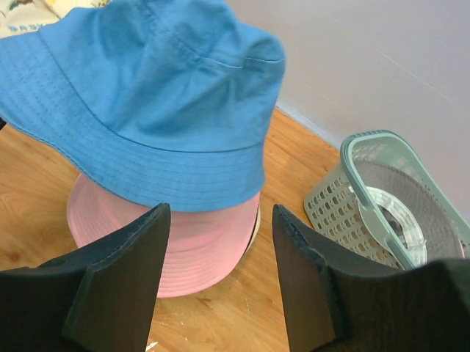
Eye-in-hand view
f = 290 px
Operator: A robot ignoring depth compares the image sizes of the blue hat at <154, 92> and the pink hat at <209, 241>. Would it overestimate or underestimate the true size of the pink hat at <209, 241> relative to the blue hat at <154, 92>?
Robot: Underestimate.
Operator: Subtracting the camera distance of the pink hat at <209, 241> from that of the blue hat at <154, 92>, is the result negative or positive?
Robot: Negative.
Operator: If the blue hat at <154, 92> were moved to the opposite side of the gripper, would it then be to the left of the gripper from the camera's view?
Robot: No.
